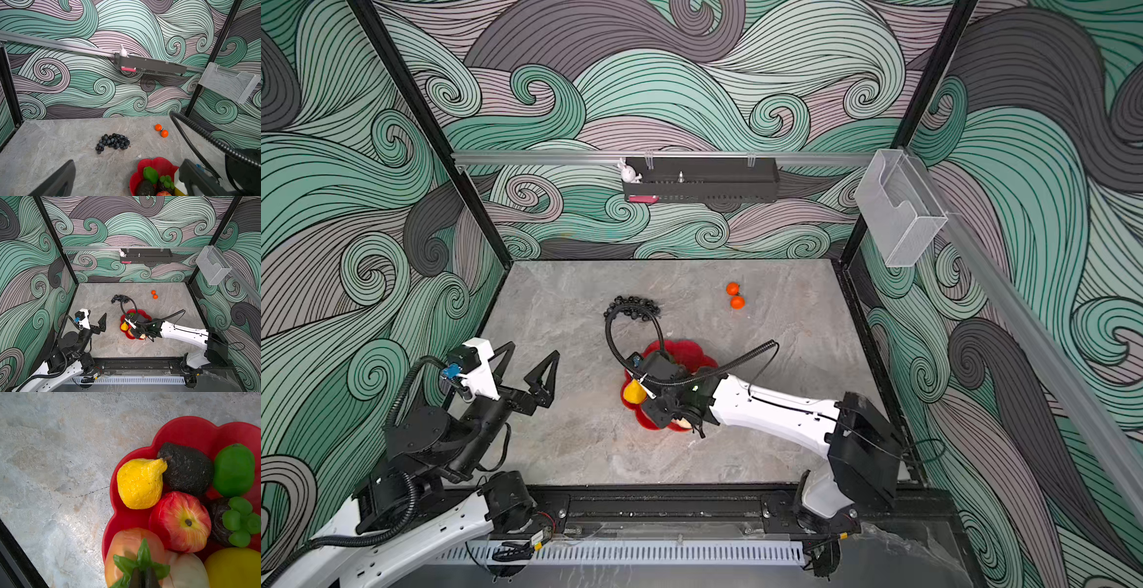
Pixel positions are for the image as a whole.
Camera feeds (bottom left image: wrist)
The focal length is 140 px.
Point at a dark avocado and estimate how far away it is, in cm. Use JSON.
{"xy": [186, 469], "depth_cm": 15.8}
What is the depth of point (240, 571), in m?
0.144
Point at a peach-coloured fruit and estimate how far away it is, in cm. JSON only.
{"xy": [125, 546], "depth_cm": 10.7}
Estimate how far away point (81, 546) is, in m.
0.208
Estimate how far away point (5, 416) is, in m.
0.230
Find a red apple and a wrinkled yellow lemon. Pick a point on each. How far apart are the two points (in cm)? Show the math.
Red apple: pixel (179, 523), depth ≈ 14.3 cm
Wrinkled yellow lemon: pixel (139, 484), depth ≈ 13.8 cm
Difference across the image ≈ 5.4 cm
Depth difference = 14.3 - 13.8 = 0.5 cm
Straight-line distance = √(difference across the image² + depth difference²) = √(5.4² + 0.5²) = 5.4 cm
